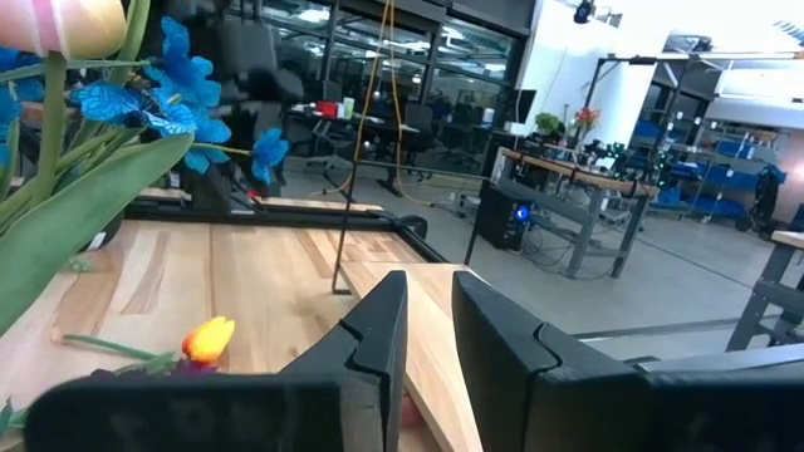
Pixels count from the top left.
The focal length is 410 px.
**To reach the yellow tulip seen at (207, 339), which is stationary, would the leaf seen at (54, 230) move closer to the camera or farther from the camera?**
Farther

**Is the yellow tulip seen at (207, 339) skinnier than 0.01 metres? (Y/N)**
N

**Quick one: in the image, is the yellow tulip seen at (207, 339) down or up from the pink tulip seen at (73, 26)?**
Down

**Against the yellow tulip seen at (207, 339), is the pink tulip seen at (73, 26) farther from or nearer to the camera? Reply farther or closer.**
Closer

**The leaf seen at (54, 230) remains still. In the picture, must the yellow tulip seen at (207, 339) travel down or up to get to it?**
Up

